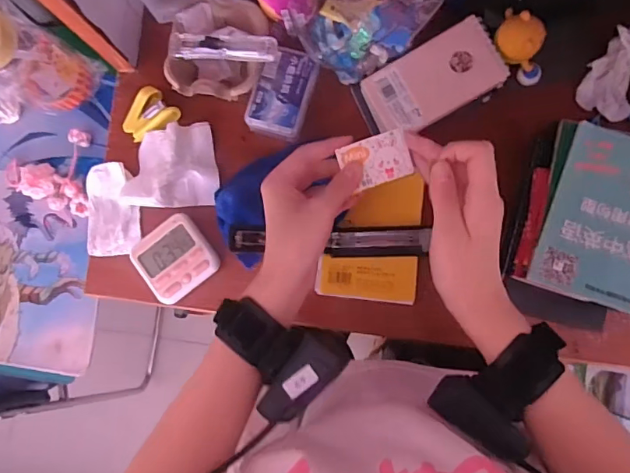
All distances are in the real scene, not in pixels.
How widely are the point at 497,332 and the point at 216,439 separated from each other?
0.213 m

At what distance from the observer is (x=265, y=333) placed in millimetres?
331

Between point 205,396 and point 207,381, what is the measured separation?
1.1 cm

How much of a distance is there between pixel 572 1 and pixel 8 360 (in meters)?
0.799

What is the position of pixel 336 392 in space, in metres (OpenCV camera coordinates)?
(0.019, 0.139, 0.421)

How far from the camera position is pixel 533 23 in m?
0.486

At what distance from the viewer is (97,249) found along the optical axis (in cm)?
54.6

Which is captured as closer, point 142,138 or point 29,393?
point 142,138

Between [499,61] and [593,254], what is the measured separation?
216 millimetres

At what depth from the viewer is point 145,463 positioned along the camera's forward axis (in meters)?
0.321

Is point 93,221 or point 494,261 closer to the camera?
point 494,261

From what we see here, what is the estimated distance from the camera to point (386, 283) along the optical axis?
1.696 ft

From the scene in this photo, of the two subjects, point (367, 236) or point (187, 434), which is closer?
point (187, 434)

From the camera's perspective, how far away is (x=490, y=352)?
0.336m

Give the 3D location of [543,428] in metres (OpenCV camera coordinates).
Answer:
(0.164, 0.138, 0.343)

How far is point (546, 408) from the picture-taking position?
34.3 cm

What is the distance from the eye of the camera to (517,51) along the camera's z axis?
0.496m

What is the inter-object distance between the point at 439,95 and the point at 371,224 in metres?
0.150

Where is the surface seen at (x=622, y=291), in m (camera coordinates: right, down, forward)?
(0.258, 0.047, 0.407)

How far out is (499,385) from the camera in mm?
333

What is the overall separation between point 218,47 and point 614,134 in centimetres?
38.4

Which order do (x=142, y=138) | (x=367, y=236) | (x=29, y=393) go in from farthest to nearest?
1. (x=29, y=393)
2. (x=142, y=138)
3. (x=367, y=236)

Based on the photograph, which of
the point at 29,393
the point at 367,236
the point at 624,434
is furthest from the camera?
the point at 29,393
